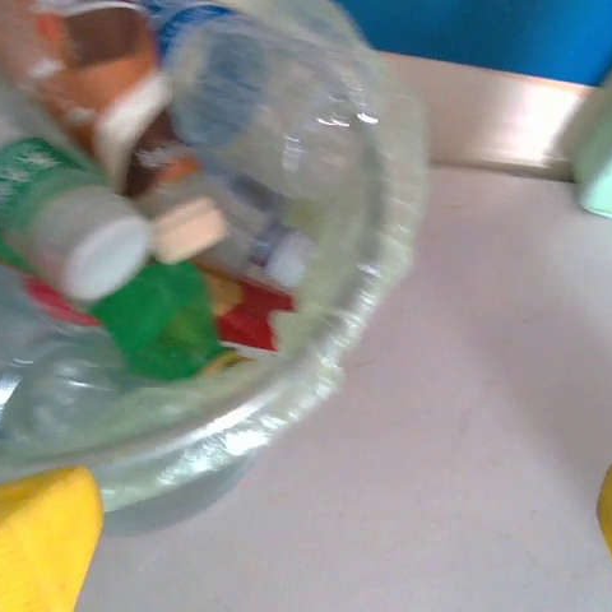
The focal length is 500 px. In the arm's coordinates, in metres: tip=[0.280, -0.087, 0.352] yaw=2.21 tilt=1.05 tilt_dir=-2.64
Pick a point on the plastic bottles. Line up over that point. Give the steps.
Plastic bottles: at (107, 245)
Where the gripper would land: (243, 600)
Error right in the image ≈ -0.072 m
Error up in the image ≈ 0.091 m
Image right, in the arm's axes = (cos(yaw), sin(yaw)) = (cos(2.21), sin(2.21)) = (-0.597, 0.803)
Image up, in the arm's axes = (-sin(yaw), cos(yaw)) = (-0.803, -0.597)
Move = error right × image right + error up × image up = -0.072 × (-0.597, 0.803) + 0.091 × (-0.803, -0.597) = (-0.030, -0.112) m
Target = tip + move = (0.280, -0.087) + (-0.030, -0.112) = (0.250, -0.199) m
Length of the move = √((-0.030)² + (-0.112)²) = 0.116 m
Already lined up (within 0.02 m)? 0.116 ≥ 0.02, so no
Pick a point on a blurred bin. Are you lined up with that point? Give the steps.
Blurred bin: at (388, 217)
Where the gripper would land: (243, 600)
Error right in the image ≈ 0.030 m
Error up in the image ≈ 0.123 m
Image right, in the arm's axes = (cos(yaw), sin(yaw)) = (cos(2.21), sin(2.21)) = (-0.597, 0.803)
Image up, in the arm's axes = (-sin(yaw), cos(yaw)) = (-0.803, -0.597)
Move = error right × image right + error up × image up = 0.030 × (-0.597, 0.803) + 0.123 × (-0.803, -0.597) = (-0.117, -0.049) m
Target = tip + move = (0.280, -0.087) + (-0.117, -0.049) = (0.163, -0.136) m
Length of the move = √((-0.117)² + (-0.049)²) = 0.127 m
Lined up (within 0.02 m)? 0.127 ≥ 0.02, so no
